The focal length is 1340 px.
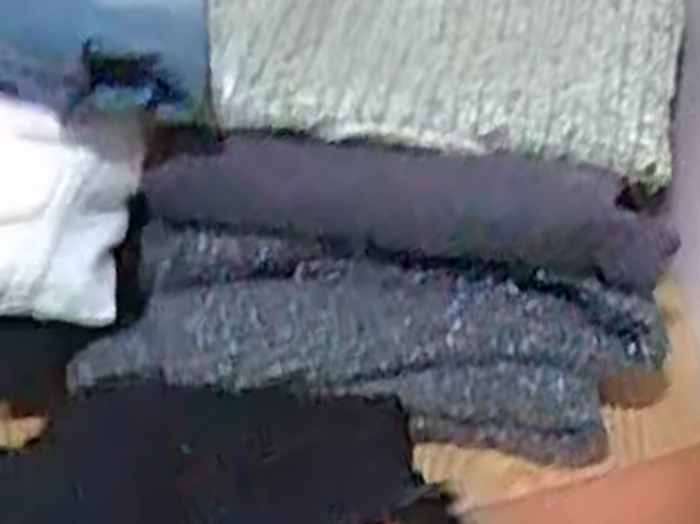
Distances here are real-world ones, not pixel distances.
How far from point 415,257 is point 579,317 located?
77 mm

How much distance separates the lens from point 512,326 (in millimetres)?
585

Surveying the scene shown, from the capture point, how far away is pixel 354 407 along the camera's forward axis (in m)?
0.58

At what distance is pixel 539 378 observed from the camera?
58.6 cm

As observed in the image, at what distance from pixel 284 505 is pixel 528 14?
0.27m

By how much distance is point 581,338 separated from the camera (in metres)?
0.59

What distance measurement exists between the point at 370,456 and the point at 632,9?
0.27m

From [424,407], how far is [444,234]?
7.6 cm

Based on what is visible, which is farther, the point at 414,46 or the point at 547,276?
the point at 414,46

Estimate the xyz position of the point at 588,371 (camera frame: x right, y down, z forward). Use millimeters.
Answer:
(105, 49, 589)

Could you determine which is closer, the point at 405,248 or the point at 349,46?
the point at 405,248

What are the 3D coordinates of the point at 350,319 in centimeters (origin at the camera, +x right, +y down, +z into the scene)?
(0.1, 2.5, 58.7)

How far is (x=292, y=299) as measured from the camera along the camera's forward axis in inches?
23.75

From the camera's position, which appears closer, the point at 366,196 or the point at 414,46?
the point at 366,196

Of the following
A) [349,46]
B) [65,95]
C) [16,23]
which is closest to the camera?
[65,95]

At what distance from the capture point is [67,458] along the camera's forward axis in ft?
1.87

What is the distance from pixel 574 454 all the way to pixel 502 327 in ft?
0.22

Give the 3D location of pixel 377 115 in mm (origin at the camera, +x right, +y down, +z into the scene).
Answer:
(12, -66, 603)

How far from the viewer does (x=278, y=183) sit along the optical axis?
0.60m

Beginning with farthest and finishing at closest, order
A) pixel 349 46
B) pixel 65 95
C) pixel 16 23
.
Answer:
pixel 16 23 → pixel 349 46 → pixel 65 95

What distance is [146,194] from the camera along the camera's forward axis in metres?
0.61

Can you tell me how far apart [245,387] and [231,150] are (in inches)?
4.19

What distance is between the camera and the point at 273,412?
1.907 feet
